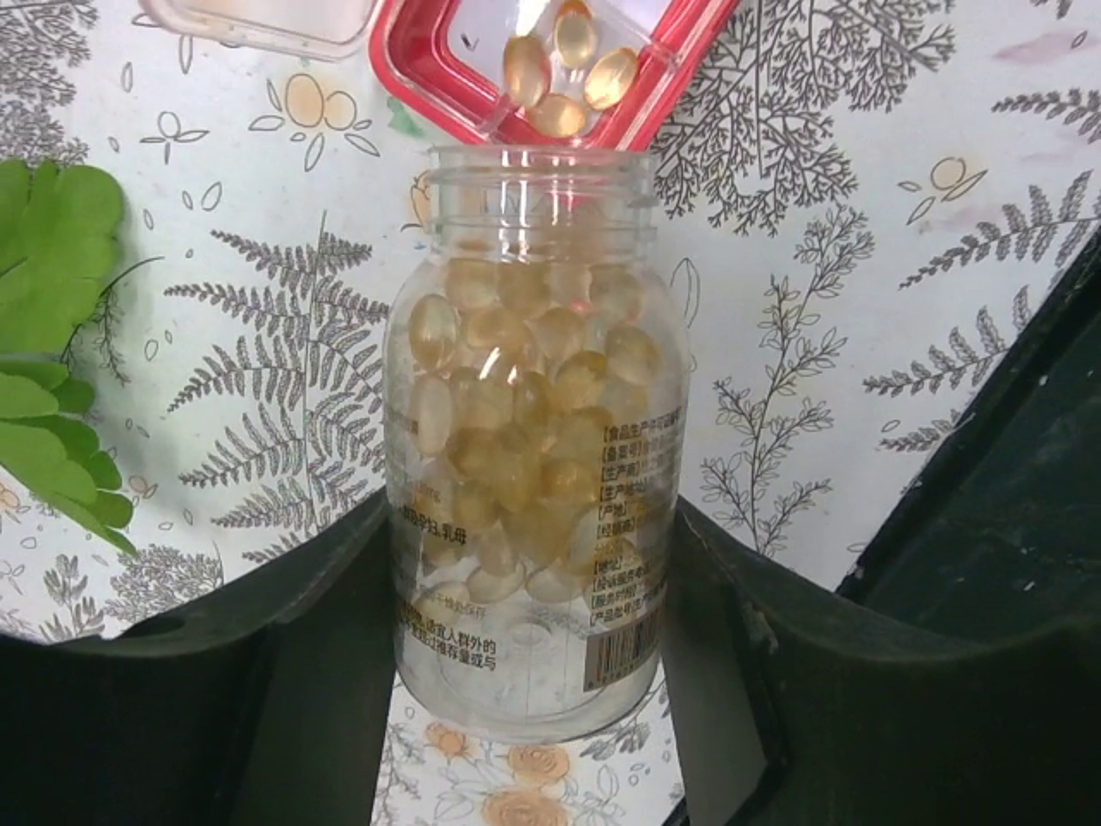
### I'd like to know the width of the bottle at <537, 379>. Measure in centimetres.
4.8 cm

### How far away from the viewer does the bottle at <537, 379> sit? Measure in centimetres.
9.6 cm

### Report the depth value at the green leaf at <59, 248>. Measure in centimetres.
19.7 cm

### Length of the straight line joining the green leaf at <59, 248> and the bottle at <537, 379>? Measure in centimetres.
18.0 cm

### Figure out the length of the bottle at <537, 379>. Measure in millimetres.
90 mm

